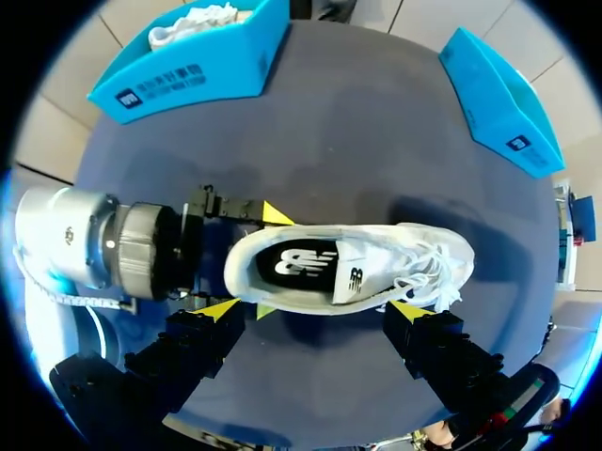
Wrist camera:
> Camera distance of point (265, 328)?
approximately 22.7 cm
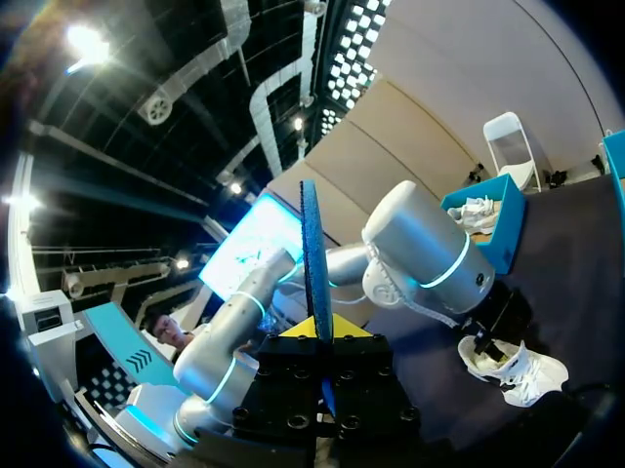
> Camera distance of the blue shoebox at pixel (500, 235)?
approximately 41.2 cm
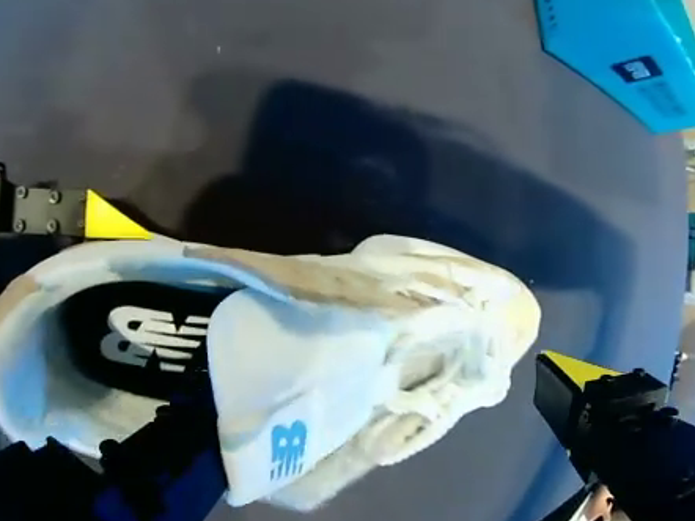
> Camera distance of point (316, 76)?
approximately 18.3 cm
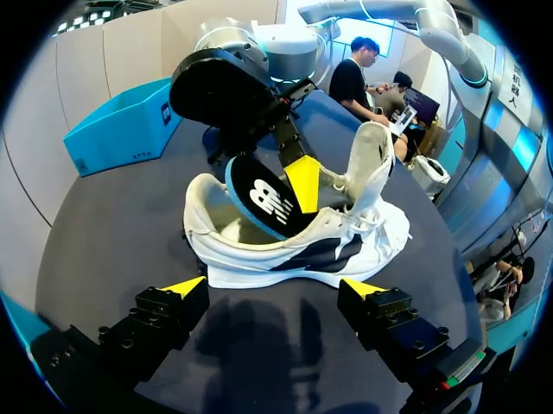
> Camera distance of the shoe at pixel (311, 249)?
approximately 14.9 cm
